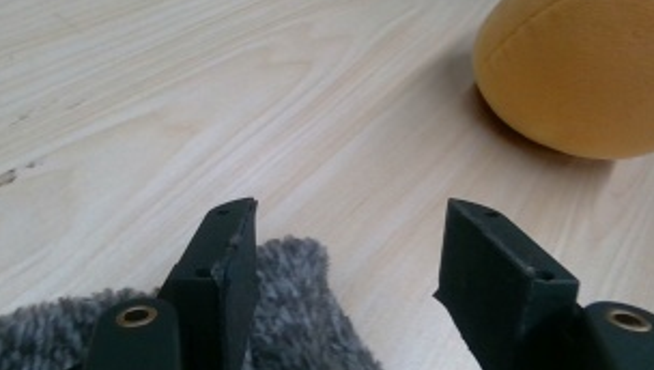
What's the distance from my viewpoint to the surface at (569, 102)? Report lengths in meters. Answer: ~0.207 m.
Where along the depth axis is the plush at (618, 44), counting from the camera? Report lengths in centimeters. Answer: ~18.5 cm.
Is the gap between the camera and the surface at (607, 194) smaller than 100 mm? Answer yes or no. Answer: No.
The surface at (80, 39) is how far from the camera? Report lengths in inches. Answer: ~8.6 in.
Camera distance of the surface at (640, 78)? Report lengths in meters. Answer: ~0.188 m.
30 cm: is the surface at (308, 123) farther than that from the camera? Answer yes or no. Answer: No.
